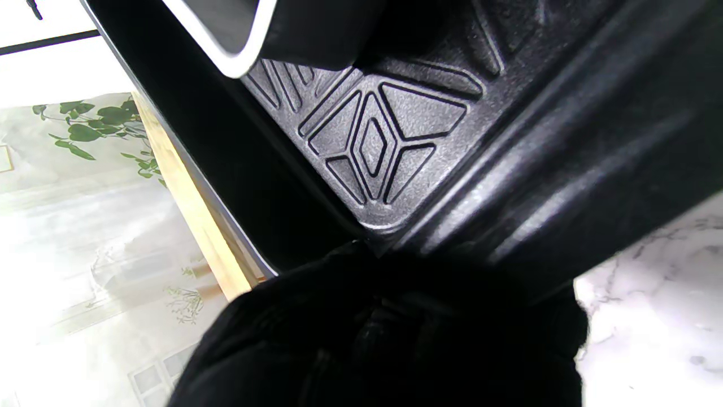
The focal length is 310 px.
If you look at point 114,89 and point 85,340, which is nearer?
point 85,340

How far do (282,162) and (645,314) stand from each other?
25.0cm

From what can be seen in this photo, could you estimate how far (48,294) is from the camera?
22.54 inches

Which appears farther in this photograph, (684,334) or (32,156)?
(32,156)

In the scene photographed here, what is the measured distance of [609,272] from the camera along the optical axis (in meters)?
0.199

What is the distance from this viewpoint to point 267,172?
200mm

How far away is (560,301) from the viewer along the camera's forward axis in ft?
0.328

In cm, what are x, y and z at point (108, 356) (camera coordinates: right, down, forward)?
(-45.2, 25.7, 55.9)

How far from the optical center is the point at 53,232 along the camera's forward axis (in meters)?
0.632

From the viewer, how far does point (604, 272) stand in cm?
20.1

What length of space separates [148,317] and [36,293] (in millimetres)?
196

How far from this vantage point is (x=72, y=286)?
1.951 ft

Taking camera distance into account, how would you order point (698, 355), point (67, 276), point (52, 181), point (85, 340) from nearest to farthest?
point (698, 355) → point (85, 340) → point (67, 276) → point (52, 181)

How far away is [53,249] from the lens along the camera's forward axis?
24.27 inches

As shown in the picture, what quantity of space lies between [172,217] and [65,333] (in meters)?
0.302

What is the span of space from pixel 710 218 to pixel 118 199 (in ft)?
3.067

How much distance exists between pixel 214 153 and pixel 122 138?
844 mm

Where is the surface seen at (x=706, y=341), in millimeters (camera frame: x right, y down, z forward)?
(200, 71, 170)

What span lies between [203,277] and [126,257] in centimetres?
16.0

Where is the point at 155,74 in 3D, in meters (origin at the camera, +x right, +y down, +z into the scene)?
(-0.144, -0.102, 0.221)

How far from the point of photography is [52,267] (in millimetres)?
599

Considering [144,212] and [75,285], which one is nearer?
[75,285]

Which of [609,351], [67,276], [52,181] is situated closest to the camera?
[609,351]
